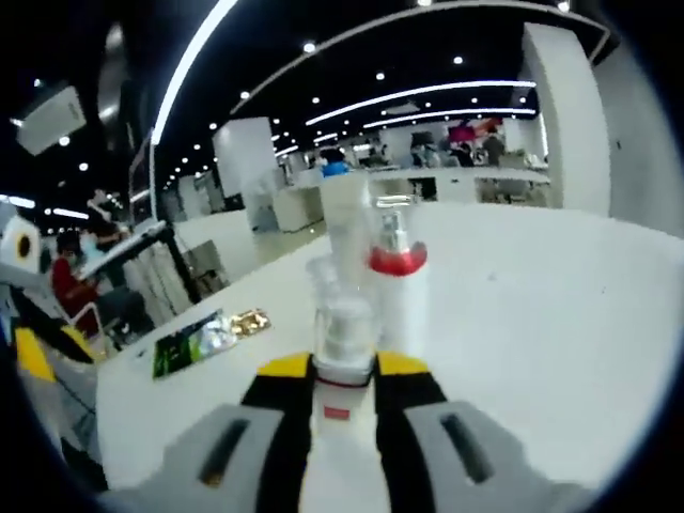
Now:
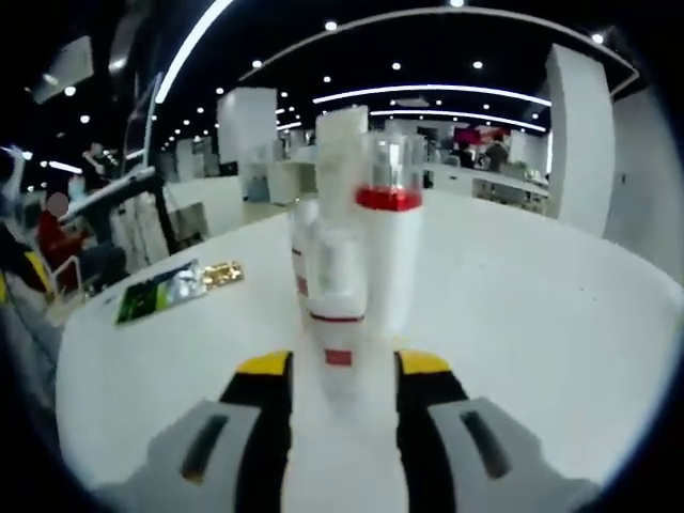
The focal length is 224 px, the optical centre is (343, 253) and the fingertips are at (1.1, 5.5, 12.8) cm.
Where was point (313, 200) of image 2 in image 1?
[329, 264]
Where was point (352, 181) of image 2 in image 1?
[361, 245]
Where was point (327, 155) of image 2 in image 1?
[336, 219]
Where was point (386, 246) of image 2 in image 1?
[398, 303]
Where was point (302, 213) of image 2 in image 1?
[320, 273]
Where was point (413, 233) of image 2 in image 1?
[421, 286]
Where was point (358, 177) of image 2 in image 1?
[367, 244]
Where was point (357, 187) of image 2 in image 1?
[367, 253]
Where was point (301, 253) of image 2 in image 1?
[321, 312]
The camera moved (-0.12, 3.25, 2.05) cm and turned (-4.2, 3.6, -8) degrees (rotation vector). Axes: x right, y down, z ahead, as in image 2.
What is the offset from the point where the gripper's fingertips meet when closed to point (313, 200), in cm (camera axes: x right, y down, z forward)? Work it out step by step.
In image 1: (329, 264)
Lens distortion: small
Corrected for the turn = (329, 264) rotated by (4.2, -3.6, 8) degrees = (315, 245)
Shift in y = 245 - 200 = 45 px
Pixels from centre = 245 - 253 = -8 px
Depth = (focal length * move down - pixels from centre * move ahead) / shift = (224 * 3.25 - (-8) * 2.05) / 45 = (728 - (-16.4)) / 45 = 744.4 / 45 = 16.5 cm
Right of the camera = (x - centre x) * depth / focal length = (313 - 343) * 16.5 / 224 = -2.2 cm
Down from the camera = (y - centre y) * depth / focal length = (200 - 253) * 16.5 / 224 = -3.9 cm
From the fingertips = (right, down, depth) - fingertips = (-2.2, -3.9, 16.5) - (1.1, 5.5, 12.8) = (-3.3, -9.4, 3.7) cm
Between the fingers? no
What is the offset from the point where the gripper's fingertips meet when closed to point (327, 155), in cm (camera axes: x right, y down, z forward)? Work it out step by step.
In image 1: (336, 219)
Lens distortion: too large to triangulate
Depth ~ 15.0 cm
Right of the camera ~ -1.1 cm
Down from the camera ~ -7.1 cm
From the fingertips = (right, down, depth) - fingertips = (-1.1, -7.1, 15.0) - (1.1, 5.5, 12.8) = (-2.2, -12.6, 2.2) cm
Between the fingers? no
